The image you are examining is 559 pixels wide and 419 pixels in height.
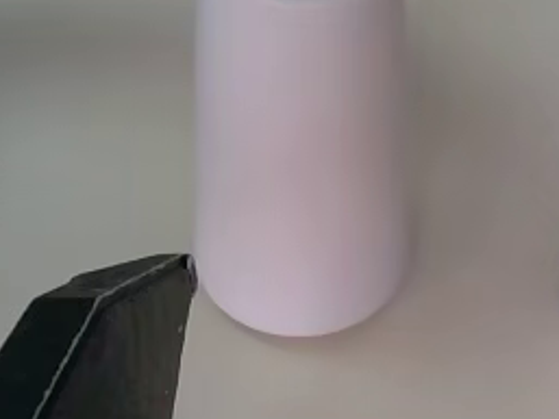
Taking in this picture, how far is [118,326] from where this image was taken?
0.264ft

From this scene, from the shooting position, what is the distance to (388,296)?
31.6 centimetres

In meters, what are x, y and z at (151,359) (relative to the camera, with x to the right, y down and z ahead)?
(-0.013, 0.016, 0.091)

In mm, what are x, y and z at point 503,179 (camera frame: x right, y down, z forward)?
(97, -13, 365)

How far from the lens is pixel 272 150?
25.8cm

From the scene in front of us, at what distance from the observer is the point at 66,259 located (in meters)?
0.34

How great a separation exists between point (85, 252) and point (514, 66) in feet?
0.73

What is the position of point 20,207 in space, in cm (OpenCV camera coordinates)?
(-10.4, -0.1, 36.2)

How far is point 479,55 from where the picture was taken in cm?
42.1

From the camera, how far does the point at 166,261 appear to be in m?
0.10

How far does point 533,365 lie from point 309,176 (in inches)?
4.58

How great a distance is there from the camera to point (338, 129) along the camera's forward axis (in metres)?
0.25

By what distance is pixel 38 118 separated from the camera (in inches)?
15.65

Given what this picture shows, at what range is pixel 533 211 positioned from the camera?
35.3 cm

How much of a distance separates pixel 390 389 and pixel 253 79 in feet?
0.41
